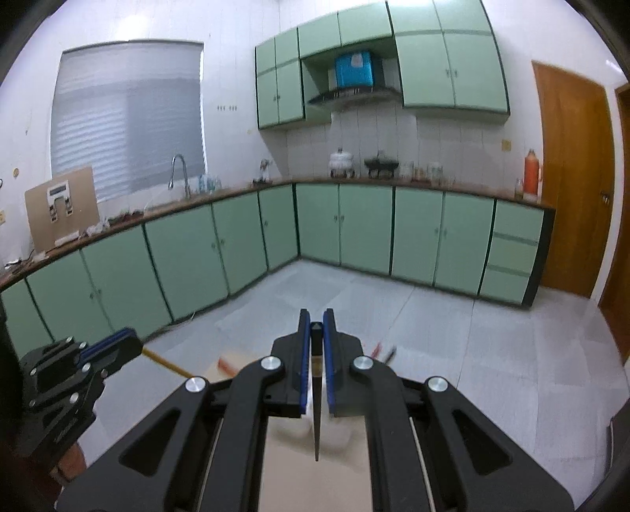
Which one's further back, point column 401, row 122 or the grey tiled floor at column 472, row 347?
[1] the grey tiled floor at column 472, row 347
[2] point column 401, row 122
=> [2] point column 401, row 122
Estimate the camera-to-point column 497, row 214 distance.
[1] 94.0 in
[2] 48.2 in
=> [2] 48.2 in
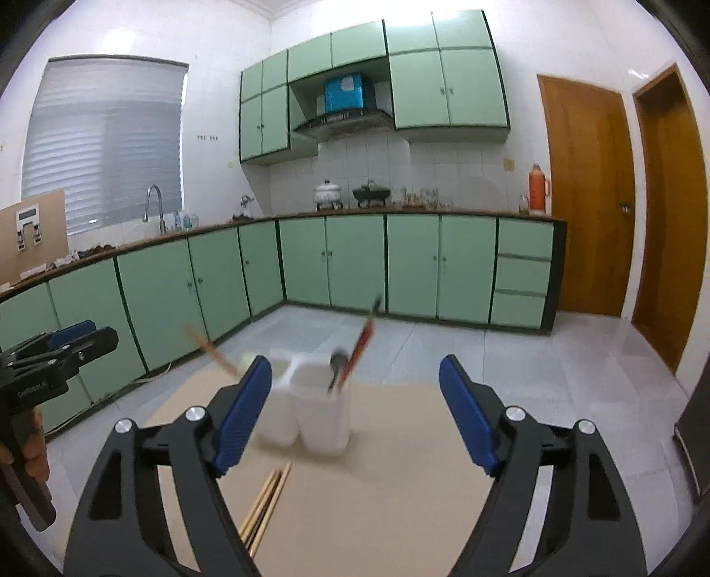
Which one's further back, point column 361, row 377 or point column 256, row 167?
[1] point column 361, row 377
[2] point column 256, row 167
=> [2] point column 256, row 167
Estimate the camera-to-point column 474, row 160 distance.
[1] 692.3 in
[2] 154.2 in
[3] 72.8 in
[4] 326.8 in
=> [3] 72.8 in
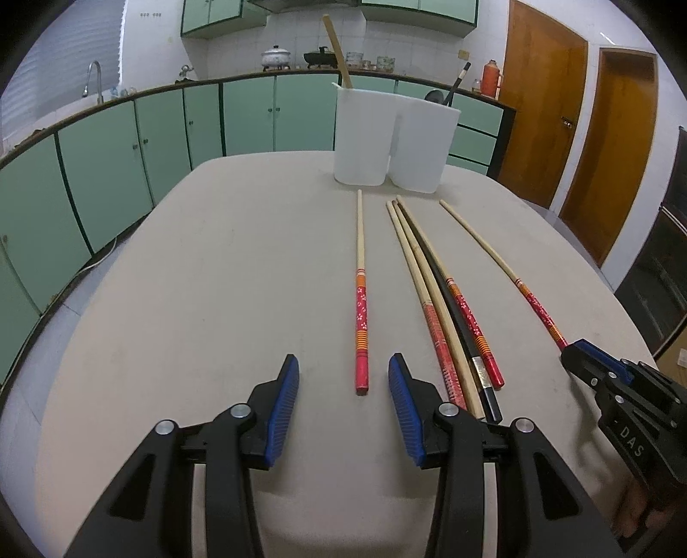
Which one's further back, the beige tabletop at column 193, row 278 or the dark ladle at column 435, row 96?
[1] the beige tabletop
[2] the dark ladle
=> [2] the dark ladle
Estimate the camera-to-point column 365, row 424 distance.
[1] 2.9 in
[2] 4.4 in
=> [2] 4.4 in
